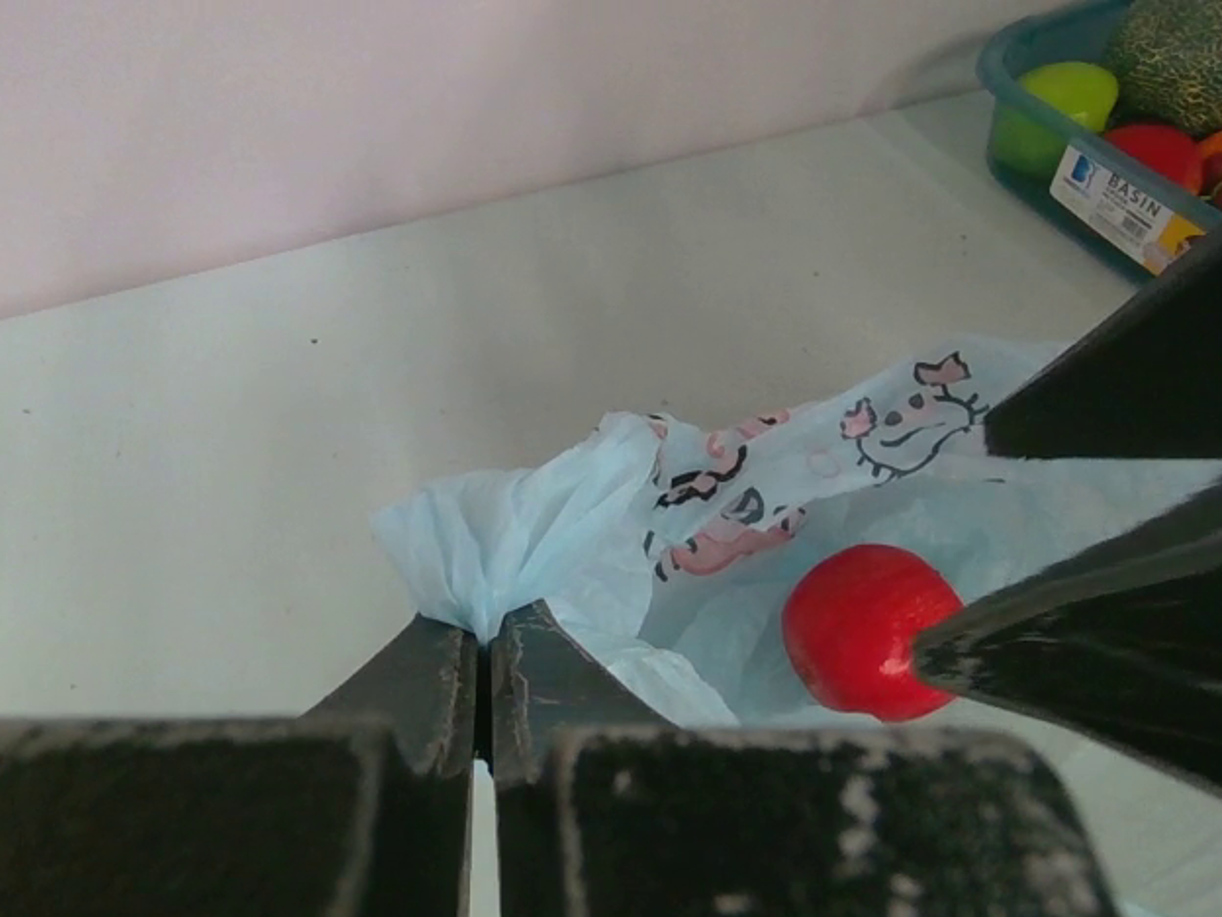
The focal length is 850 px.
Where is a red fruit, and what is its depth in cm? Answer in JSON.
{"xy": [870, 596], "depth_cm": 35.7}
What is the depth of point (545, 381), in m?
0.56
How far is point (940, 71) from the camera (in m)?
0.70
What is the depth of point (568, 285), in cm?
61.9
